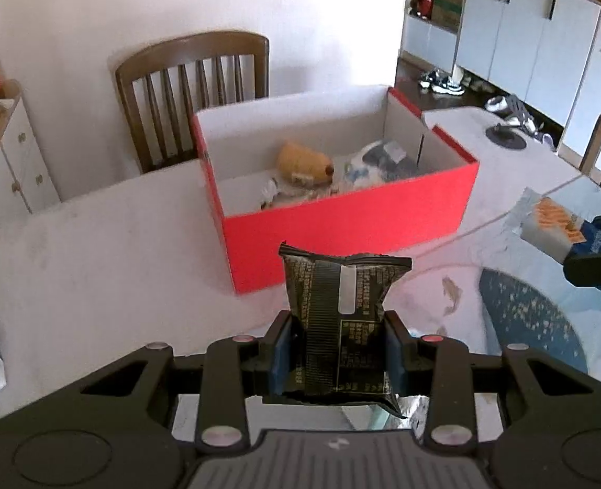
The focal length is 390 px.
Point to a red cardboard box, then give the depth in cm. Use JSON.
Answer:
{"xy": [341, 212], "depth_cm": 34.2}

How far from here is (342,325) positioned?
0.123 m

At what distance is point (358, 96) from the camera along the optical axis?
1.598ft

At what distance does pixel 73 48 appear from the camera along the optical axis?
0.794 meters

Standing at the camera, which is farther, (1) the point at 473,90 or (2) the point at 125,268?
(1) the point at 473,90

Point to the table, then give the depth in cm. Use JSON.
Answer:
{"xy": [94, 254], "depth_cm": 41.8}

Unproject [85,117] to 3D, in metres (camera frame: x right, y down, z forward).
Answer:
(-0.616, -0.345, 0.943)

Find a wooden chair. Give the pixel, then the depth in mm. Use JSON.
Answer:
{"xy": [192, 87], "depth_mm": 1017}

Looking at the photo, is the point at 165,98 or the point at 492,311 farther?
the point at 165,98

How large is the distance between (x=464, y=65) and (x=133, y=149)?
7.272ft

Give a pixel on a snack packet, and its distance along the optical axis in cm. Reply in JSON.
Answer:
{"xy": [341, 318], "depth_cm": 12.4}

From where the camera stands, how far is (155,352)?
9.0 cm

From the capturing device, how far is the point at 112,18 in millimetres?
795

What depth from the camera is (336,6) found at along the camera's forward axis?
3.437ft

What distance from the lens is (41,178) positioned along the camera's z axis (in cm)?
83.8

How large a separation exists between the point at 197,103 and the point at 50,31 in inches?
19.27

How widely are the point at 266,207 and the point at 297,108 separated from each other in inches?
5.26

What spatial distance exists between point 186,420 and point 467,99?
8.575ft

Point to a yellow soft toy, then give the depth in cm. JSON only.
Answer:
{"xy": [302, 160], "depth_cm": 47.4}

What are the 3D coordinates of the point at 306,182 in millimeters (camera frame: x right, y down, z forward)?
(7, -77, 485)

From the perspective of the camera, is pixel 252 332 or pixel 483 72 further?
pixel 483 72

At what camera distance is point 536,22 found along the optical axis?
64.16 inches
